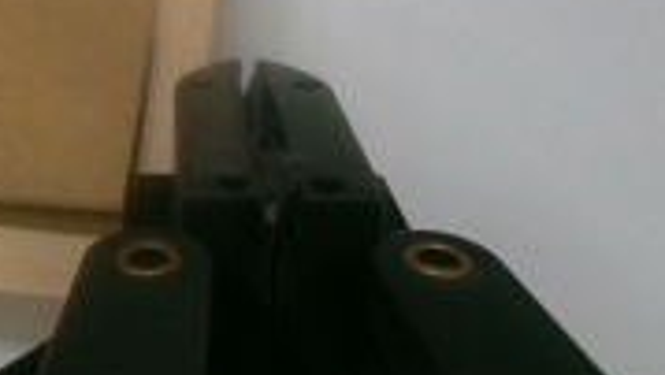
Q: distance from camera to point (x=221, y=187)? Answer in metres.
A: Estimated at 0.08 metres.
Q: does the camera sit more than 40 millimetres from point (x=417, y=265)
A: yes
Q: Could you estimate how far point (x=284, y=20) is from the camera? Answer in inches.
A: 6 inches, roughly.
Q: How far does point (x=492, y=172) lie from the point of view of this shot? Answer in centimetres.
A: The camera is 15 centimetres from point (x=492, y=172).
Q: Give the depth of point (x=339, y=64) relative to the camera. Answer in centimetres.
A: About 16 centimetres from the camera.
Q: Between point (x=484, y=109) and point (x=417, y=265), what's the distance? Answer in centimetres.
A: Around 9 centimetres.
